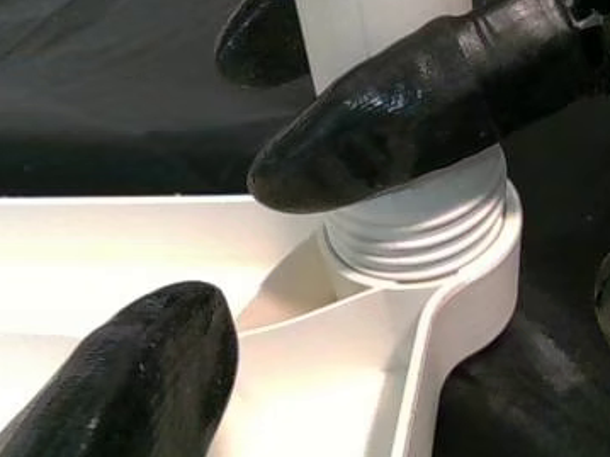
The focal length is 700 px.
Going by depth from the camera, is pixel (77, 401) the nearer one relative to the socket at (485, 293)?
[A] No [B] Yes
Answer: [B]
Please report the distance between the lens and pixel (537, 46).
[A] 6.5 cm [B] 12.3 cm
Answer: [B]
How far apart, point to point, are pixel (77, 401) and the socket at (485, 293)?
[A] 13.3 cm [B] 22.1 cm
Answer: [A]
